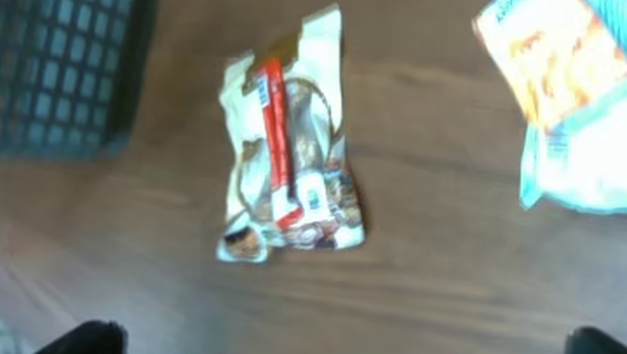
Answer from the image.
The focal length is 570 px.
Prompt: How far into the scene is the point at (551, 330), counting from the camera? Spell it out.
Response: fifteen inches

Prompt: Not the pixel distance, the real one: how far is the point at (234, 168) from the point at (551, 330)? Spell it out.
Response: thirteen inches

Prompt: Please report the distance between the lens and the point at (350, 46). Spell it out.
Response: twenty inches

